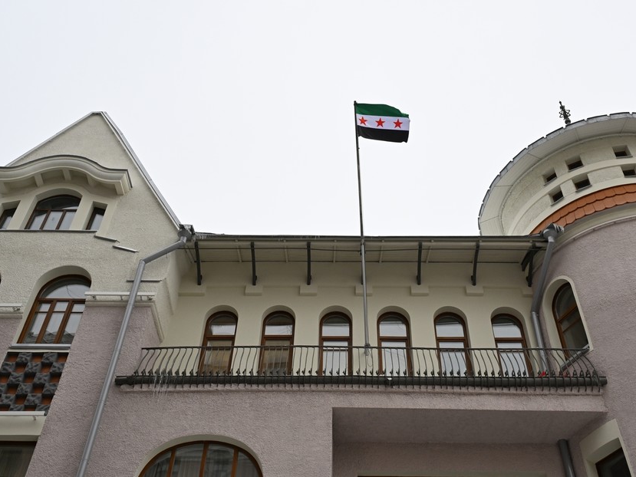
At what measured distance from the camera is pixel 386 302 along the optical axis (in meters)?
16.0

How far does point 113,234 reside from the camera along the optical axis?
15937 millimetres

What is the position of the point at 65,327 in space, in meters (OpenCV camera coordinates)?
(-5.49, 1.93, 14.37)

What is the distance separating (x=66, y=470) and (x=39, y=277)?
16.0ft

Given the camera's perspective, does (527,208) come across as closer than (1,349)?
No

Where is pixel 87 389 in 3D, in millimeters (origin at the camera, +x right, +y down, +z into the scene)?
(-4535, 2972, 12958)

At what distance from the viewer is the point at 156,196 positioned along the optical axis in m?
16.8

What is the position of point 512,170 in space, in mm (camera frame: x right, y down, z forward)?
(5536, -1937, 17973)

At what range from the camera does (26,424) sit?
12609 mm

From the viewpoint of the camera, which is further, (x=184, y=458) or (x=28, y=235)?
(x=28, y=235)

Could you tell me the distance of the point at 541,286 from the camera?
15041 mm

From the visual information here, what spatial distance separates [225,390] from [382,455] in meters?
3.60

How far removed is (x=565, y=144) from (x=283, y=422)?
34.9 ft

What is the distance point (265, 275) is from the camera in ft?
54.2

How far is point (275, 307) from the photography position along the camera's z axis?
52.7ft

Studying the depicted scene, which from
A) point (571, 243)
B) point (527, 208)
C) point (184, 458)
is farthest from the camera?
point (527, 208)

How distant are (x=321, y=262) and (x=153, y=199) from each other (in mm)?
4624

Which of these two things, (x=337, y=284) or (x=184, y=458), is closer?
(x=184, y=458)

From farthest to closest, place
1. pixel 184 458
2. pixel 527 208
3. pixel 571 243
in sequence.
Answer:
1. pixel 527 208
2. pixel 571 243
3. pixel 184 458

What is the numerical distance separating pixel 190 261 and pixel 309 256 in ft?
10.2

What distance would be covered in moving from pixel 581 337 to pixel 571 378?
1.61 metres

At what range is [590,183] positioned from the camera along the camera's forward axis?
1606cm

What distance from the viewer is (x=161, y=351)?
14.6 metres
